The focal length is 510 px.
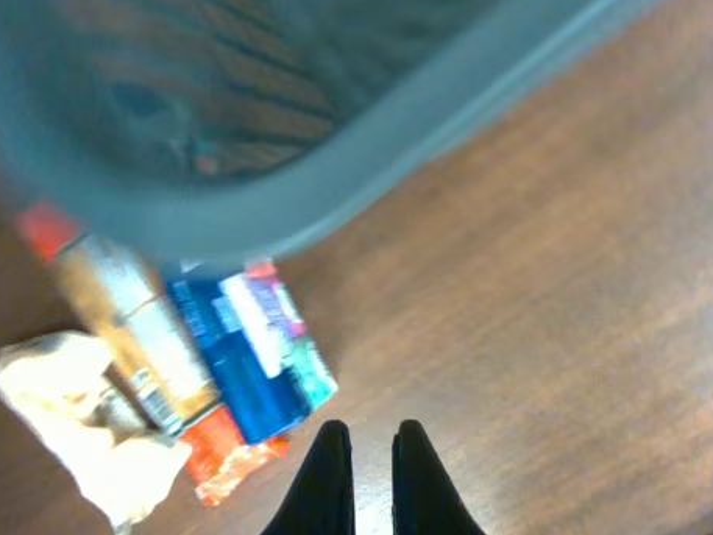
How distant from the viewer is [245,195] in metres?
0.12

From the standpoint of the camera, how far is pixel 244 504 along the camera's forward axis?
448 millimetres

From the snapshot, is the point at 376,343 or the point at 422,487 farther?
the point at 376,343

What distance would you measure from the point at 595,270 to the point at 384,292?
155mm

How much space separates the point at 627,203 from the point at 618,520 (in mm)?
231

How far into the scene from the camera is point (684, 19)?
0.32 metres

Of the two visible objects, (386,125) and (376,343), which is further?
(376,343)

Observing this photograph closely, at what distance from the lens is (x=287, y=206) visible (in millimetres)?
114

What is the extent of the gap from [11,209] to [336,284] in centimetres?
32.7

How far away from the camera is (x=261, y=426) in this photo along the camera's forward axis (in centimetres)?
35.0

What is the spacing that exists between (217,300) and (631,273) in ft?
0.94

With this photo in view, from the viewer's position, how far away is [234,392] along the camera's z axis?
35.3cm

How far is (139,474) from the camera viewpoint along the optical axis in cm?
42.6

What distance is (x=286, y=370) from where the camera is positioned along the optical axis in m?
0.35

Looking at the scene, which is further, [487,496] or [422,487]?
[487,496]

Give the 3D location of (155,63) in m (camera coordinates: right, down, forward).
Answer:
(-0.171, -0.175, 0.444)

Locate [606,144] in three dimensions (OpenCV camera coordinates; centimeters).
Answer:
(17.2, -8.5, 33.6)

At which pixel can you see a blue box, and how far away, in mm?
(255,362), 347 mm
